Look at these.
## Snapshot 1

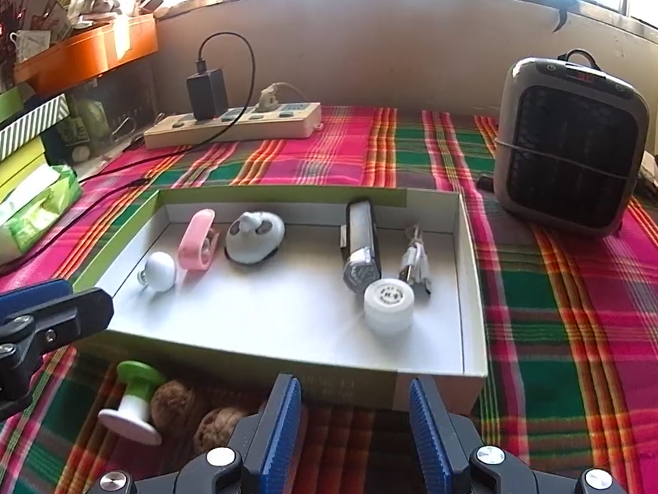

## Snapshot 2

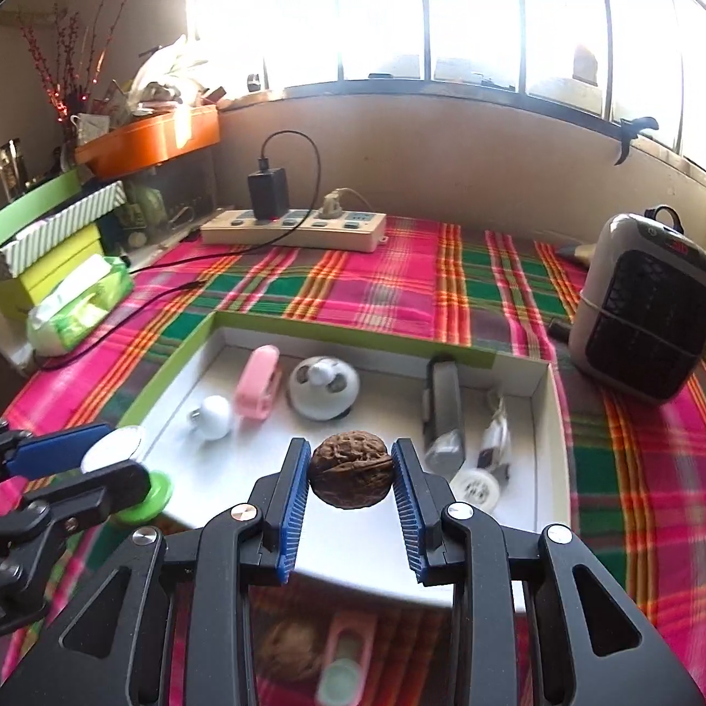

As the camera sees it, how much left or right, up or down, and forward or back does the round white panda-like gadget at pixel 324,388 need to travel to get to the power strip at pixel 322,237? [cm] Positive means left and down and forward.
1.6, -16.6, 18.0

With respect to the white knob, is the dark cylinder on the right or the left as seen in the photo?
right

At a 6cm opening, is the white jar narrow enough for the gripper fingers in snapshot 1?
yes

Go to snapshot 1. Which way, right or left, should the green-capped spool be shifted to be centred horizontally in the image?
right

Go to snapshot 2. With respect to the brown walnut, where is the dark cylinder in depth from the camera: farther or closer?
farther

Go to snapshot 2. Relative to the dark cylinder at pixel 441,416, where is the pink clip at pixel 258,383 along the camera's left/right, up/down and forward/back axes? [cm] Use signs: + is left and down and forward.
10.4, -1.6, 2.7

